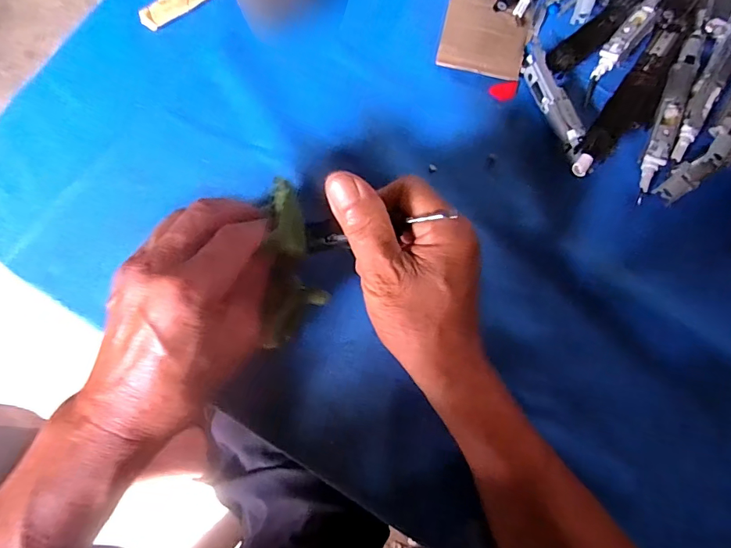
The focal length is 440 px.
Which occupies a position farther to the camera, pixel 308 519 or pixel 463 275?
pixel 308 519

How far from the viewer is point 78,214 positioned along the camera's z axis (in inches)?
13.47

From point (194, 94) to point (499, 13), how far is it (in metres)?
0.25

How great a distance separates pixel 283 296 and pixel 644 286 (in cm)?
24.9

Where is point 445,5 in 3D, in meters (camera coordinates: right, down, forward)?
(0.066, -0.220, 0.357)

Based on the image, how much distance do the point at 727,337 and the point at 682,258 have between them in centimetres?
6.2

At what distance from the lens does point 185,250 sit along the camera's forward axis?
241mm

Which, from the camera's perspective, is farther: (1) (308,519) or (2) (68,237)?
(1) (308,519)

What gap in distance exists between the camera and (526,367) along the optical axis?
29.3 cm

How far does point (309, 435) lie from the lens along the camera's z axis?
294 millimetres

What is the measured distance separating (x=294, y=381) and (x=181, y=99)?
23.7 centimetres

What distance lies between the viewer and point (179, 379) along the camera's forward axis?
0.769 ft

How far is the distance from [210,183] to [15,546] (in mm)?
235

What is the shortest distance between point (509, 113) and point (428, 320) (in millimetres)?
200

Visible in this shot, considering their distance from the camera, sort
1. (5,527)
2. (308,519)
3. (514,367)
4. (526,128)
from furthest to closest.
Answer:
(308,519), (526,128), (514,367), (5,527)

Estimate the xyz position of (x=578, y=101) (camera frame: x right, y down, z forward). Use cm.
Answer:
(17.0, -13.8, 33.9)

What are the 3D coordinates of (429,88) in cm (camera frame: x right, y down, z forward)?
(5.2, -14.7, 34.6)

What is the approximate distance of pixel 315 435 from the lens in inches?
11.60

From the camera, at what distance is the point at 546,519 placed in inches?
8.78

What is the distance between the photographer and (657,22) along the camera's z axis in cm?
31.8

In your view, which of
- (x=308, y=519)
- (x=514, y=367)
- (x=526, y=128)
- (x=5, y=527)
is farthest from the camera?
(x=308, y=519)

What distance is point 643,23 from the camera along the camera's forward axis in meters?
0.32

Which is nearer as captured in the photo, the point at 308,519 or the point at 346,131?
the point at 346,131
